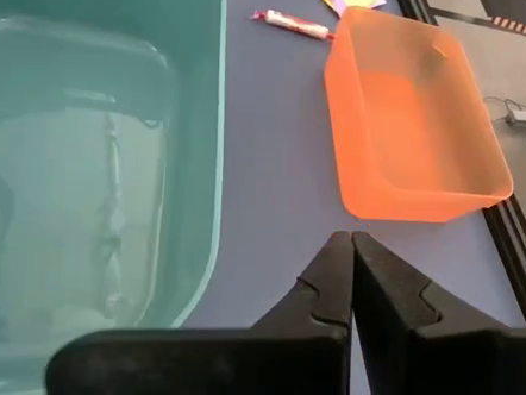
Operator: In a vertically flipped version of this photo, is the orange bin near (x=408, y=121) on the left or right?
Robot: right
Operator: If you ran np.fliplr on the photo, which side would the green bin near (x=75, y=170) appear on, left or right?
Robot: right
